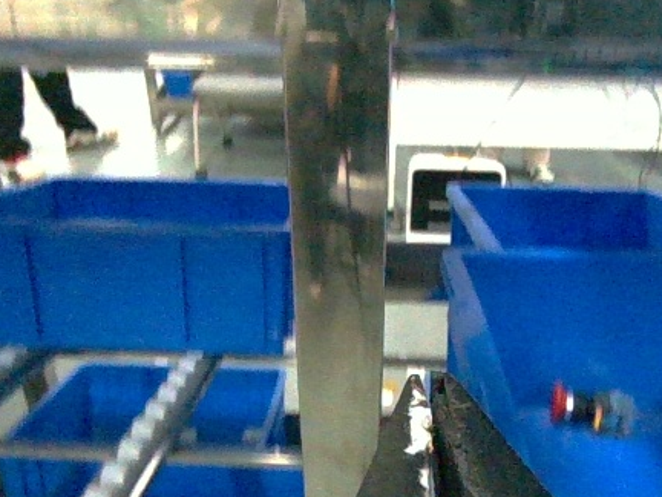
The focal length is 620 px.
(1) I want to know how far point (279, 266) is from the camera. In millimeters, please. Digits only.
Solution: 755
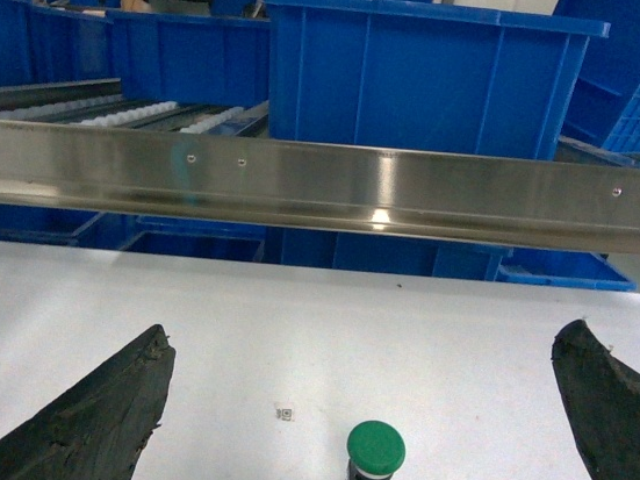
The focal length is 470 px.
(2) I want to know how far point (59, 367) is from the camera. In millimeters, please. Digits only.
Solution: 444
